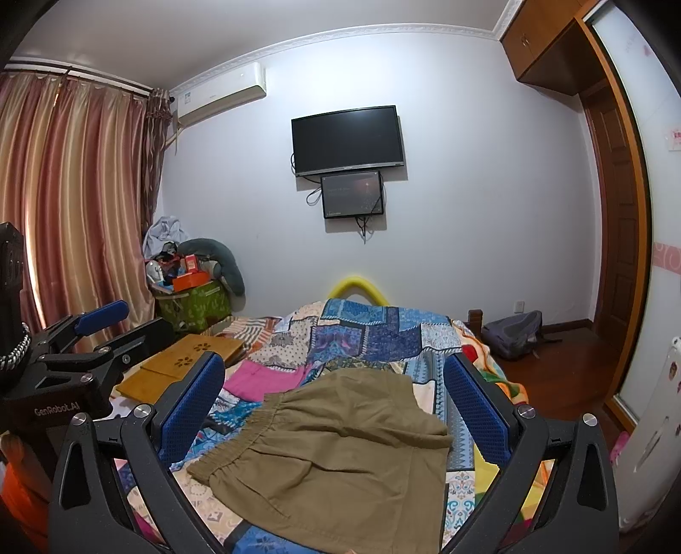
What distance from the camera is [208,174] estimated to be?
1.841m

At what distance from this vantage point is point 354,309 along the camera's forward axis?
1.042 metres

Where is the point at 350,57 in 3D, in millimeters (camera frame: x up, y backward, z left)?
(1665, -1411, -134)

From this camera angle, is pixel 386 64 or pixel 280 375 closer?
pixel 280 375

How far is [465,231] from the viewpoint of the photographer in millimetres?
1575

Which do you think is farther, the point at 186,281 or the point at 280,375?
the point at 186,281

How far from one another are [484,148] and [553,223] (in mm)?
771

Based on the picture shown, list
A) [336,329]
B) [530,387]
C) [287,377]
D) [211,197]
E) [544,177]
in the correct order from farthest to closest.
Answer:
[211,197] → [544,177] → [530,387] → [336,329] → [287,377]

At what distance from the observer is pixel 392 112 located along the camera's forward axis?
1428 mm

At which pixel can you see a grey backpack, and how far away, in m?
(511, 328), 1.394 m

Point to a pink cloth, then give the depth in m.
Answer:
(264,379), 0.718 m

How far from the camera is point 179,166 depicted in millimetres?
1878

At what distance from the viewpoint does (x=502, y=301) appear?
162.5cm

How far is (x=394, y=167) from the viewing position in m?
1.574

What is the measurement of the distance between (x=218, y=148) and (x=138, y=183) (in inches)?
29.62

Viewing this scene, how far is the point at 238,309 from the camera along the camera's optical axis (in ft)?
6.655

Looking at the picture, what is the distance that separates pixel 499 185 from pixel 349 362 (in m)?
1.612

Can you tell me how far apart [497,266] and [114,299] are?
265.0 cm

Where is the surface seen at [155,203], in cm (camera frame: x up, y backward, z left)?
(70.9, -188.9, 158.8)
